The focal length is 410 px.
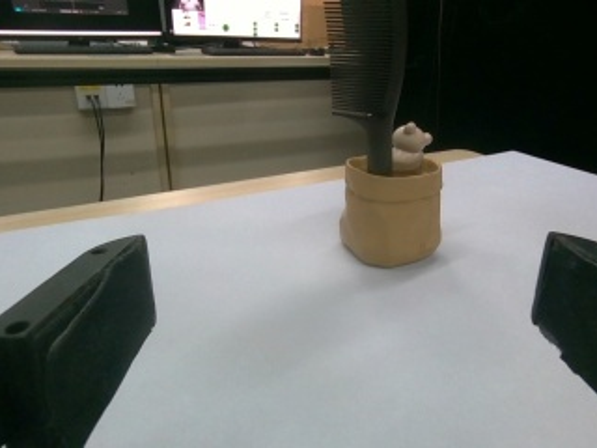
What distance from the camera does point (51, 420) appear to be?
0.059 m

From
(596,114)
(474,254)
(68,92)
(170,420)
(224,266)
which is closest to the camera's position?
(170,420)

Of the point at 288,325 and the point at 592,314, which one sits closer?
the point at 592,314

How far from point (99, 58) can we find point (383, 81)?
120.9cm

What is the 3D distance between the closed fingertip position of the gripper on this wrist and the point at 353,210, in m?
0.209

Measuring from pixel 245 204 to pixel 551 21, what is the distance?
1072 mm

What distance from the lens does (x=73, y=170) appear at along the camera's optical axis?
52.05 inches

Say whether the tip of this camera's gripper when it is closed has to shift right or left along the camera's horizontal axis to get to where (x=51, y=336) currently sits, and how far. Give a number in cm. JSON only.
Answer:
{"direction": "left", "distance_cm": 4.7}

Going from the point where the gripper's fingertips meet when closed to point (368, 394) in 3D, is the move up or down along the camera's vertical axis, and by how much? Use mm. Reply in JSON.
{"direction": "down", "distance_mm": 83}

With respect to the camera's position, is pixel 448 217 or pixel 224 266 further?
pixel 448 217

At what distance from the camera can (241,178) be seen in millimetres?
1683

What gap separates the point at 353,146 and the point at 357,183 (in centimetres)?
163.9

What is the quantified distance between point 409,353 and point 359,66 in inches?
7.16

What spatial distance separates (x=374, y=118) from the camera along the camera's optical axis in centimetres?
27.0

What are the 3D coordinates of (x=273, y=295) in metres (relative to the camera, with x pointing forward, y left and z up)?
(0.289, 0.018, -0.051)

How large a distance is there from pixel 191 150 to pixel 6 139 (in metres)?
0.570

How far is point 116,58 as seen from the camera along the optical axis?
4.166 feet

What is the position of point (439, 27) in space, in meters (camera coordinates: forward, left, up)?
(1.305, -0.458, 0.640)

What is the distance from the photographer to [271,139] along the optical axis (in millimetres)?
1678

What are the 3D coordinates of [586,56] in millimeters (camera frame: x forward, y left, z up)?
(964, -697, 404)

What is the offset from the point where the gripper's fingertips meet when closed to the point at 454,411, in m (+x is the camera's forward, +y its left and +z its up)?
(0.091, -0.069, -0.088)

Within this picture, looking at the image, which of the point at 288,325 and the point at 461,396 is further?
the point at 288,325

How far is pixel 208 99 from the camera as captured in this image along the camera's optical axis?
1489 millimetres

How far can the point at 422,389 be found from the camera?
0.712 ft

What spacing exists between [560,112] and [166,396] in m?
1.173

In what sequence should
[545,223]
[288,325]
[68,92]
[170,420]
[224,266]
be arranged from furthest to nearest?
[68,92] > [545,223] > [224,266] > [288,325] > [170,420]

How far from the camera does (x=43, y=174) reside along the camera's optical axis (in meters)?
1.283
